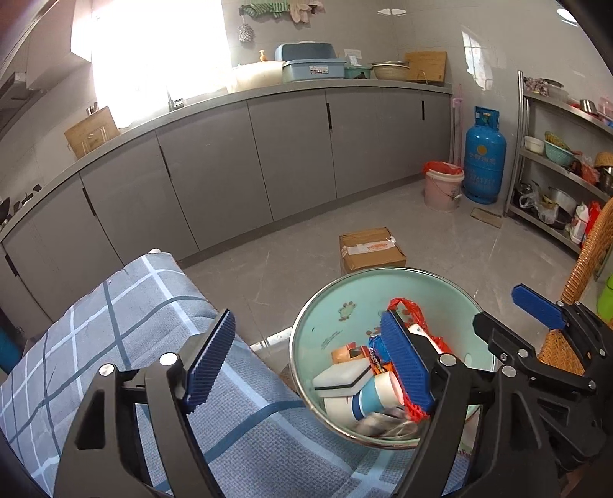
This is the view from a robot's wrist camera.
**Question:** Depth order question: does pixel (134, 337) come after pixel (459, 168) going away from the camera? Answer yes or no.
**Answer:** No.

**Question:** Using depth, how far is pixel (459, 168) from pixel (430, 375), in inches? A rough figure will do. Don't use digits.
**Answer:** Fifty-nine inches.

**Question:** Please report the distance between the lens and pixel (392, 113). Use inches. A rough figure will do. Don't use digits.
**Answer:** Forty-eight inches.

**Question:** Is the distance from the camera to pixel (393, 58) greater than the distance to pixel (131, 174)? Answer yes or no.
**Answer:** Yes.

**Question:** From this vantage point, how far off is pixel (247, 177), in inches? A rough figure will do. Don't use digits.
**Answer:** Forty-two inches.

